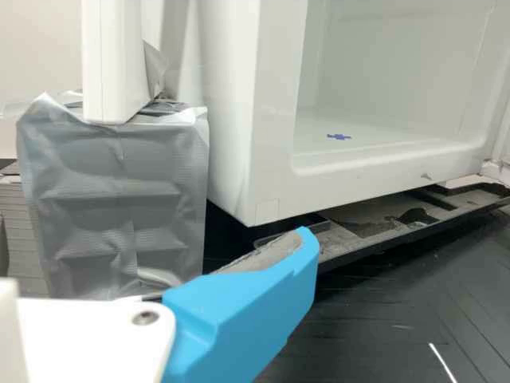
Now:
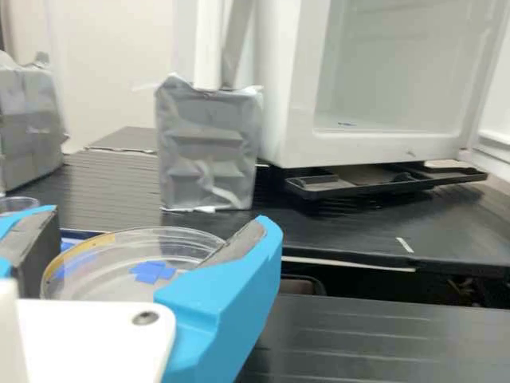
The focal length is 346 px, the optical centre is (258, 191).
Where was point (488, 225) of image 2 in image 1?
out of view
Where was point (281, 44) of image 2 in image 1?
[234, 35]
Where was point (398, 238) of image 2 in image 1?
[431, 345]
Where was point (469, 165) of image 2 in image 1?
[495, 181]
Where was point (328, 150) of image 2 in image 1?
[316, 190]
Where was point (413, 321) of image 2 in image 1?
out of view
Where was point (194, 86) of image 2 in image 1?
[84, 117]
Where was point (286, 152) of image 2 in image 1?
[253, 203]
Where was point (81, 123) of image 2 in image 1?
hidden
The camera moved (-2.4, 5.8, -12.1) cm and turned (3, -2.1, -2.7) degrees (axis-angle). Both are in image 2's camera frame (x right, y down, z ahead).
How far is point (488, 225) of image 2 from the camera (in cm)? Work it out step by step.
Match in image 1: out of view, so can't triangulate
Estimated depth: about 35.2 cm
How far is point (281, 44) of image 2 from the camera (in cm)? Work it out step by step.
Match in image 1: (234, 35)
Lens distortion: small
With the camera's turn undone = (234, 35) rotated by (-3, 2.1, 2.7) degrees = (254, 56)
Parallax in x = 254 - 281 = -27 px
Pixels from centre = 254 - 258 = -4 px
Depth = (focal length * move right - pixels from centre * move ahead) / parallax = (346 * (-2.4) - (-4) * (-12.1)) / (-27) = (-830.4 - 48.4) / (-27) = -878.8 / (-27) = 32.5 cm
